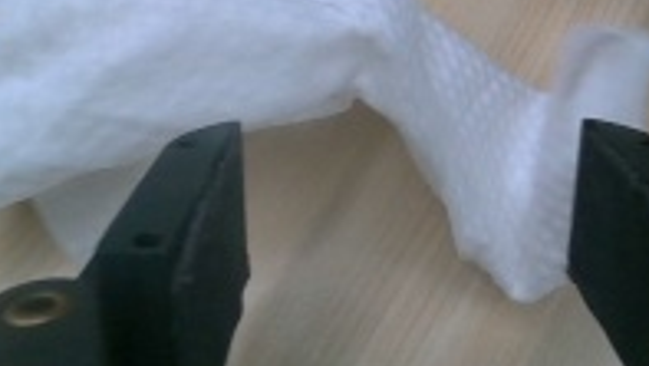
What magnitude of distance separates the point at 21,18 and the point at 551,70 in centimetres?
11.7

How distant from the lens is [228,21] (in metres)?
0.098

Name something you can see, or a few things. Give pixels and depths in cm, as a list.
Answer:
- crumpled white wipe (189, 51): 10.2 cm

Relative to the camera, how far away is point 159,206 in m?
0.079

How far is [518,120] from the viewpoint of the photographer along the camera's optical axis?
14.4cm

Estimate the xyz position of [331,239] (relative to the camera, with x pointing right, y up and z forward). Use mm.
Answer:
(1, -11, 147)

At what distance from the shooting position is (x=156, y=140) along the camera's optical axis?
103 millimetres

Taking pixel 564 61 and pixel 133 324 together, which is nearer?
pixel 133 324

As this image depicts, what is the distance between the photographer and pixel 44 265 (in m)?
0.137

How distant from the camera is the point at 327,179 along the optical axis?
152mm

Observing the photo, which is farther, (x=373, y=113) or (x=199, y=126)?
(x=373, y=113)

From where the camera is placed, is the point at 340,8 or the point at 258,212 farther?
the point at 258,212

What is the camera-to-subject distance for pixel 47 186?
0.410 ft

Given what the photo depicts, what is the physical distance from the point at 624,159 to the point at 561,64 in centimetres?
8.6

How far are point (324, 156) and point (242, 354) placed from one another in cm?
4.4

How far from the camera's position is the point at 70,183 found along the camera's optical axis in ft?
0.440

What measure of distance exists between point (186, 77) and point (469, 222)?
6.8 cm

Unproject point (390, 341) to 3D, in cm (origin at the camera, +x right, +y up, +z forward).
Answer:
(1.3, -3.0, 14.1)
